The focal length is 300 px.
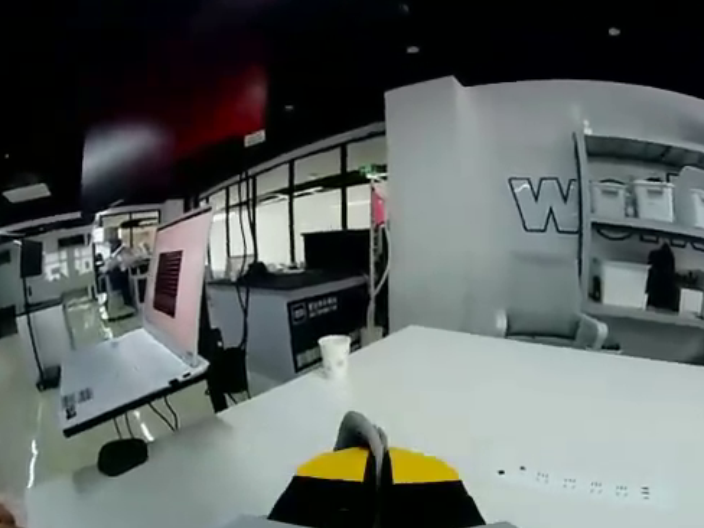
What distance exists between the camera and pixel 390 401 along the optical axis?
0.479 meters

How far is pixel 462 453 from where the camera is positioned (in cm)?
31.7

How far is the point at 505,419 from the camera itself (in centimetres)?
37.2

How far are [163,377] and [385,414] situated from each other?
35.8 centimetres

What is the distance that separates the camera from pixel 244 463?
0.335 metres

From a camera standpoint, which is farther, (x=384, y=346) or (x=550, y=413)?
(x=384, y=346)

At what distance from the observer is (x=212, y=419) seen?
454 mm

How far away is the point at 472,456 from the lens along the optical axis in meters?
0.307

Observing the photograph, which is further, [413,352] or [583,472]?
[413,352]

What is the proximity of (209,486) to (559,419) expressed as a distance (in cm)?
51.0

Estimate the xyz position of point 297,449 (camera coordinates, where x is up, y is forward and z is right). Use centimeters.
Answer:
(-25.7, 36.6, -8.0)

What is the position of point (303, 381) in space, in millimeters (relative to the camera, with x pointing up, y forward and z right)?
(-241, 592, -103)

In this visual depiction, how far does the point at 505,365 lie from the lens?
1.810 feet

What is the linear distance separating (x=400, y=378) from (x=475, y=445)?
24.3 cm

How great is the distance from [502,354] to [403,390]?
270 mm

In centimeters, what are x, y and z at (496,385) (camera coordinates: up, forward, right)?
(-21.5, 47.4, 26.3)

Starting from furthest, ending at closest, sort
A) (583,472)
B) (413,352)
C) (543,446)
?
(413,352), (543,446), (583,472)

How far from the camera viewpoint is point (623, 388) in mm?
351

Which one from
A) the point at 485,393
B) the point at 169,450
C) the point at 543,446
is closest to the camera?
the point at 543,446

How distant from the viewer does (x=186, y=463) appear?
0.325 metres

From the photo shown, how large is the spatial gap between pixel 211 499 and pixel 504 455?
0.377 m

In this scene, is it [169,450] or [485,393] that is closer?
[169,450]

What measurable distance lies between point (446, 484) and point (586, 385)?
21.23 inches
